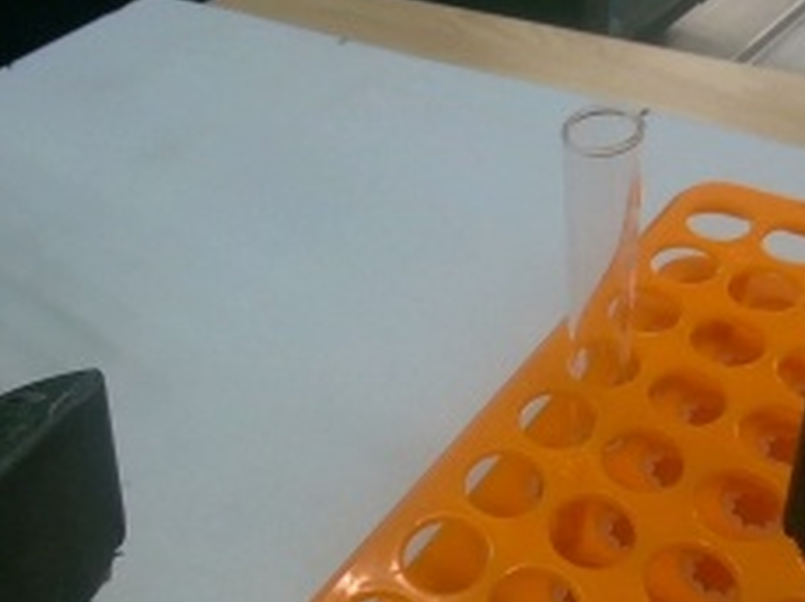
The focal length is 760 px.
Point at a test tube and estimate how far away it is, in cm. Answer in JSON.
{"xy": [603, 127], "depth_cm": 14.4}
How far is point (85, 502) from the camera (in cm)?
8.3
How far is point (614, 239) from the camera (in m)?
0.157
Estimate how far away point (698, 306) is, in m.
0.202
